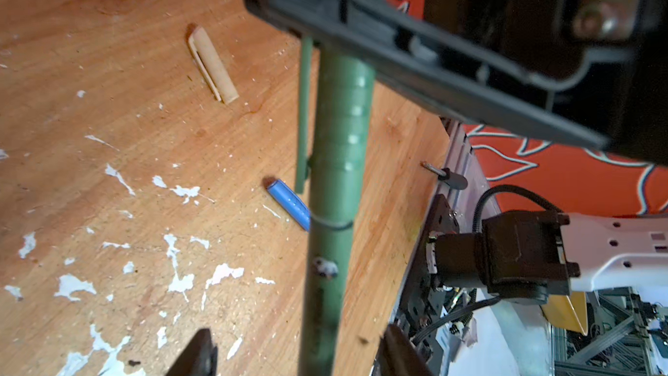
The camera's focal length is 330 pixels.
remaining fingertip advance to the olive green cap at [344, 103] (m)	0.006
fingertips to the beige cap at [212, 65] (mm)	206
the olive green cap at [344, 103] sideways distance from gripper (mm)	12 to the right
